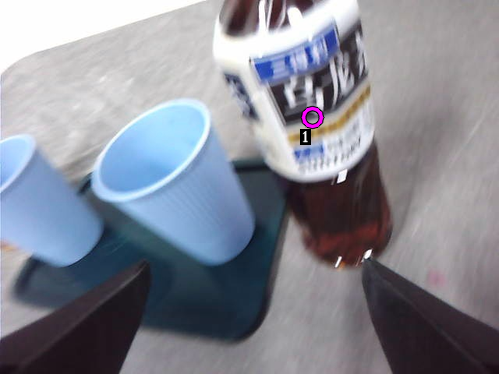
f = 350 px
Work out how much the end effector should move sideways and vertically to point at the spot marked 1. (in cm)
2.3 centimeters to the right, then 4.6 centimeters up
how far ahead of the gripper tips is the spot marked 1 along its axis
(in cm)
roughly 4.5 centimeters
